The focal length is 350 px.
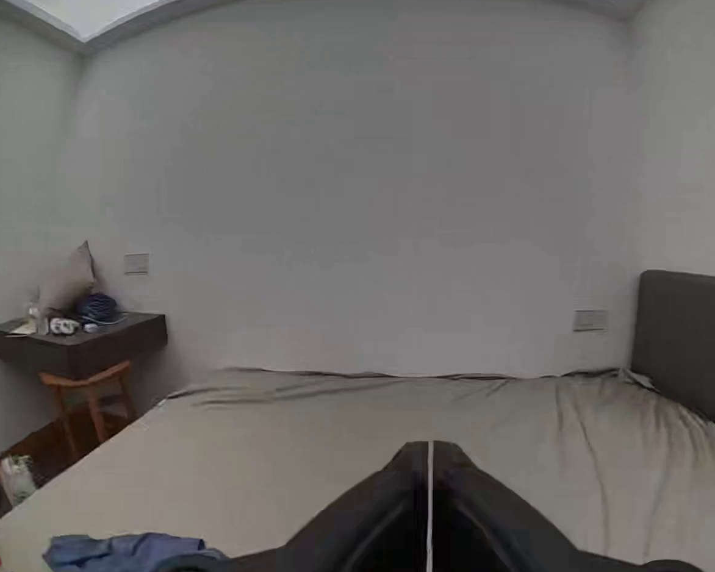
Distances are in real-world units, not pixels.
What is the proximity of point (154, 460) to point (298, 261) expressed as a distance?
94.6cm

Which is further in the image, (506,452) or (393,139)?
(393,139)

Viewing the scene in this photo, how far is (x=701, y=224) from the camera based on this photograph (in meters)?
0.841

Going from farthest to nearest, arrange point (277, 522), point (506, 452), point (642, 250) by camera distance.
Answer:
1. point (642, 250)
2. point (506, 452)
3. point (277, 522)

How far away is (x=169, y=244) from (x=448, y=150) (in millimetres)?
1370

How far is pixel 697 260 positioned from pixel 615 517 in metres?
1.053

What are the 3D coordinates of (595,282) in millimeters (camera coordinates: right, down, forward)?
(1027, -24, 1261)

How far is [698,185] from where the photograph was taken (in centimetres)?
83.5

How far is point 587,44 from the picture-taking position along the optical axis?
114.4 cm

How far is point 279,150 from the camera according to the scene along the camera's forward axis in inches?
56.99

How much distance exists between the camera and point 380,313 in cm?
143.9

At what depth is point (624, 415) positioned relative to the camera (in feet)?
2.895

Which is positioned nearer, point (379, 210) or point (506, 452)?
point (506, 452)

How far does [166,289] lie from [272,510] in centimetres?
131.2

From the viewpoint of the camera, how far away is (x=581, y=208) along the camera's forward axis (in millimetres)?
1244

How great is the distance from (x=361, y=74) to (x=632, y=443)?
68.30 inches

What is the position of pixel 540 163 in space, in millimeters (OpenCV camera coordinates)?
(750, -533, 1260)

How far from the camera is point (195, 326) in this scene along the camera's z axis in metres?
1.602

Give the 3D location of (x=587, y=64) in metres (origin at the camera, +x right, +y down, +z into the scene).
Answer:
(1.010, -1.078, 1.160)

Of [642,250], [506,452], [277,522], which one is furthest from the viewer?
[642,250]

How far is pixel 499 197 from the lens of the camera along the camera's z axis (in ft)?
4.289

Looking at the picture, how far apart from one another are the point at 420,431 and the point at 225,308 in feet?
3.422
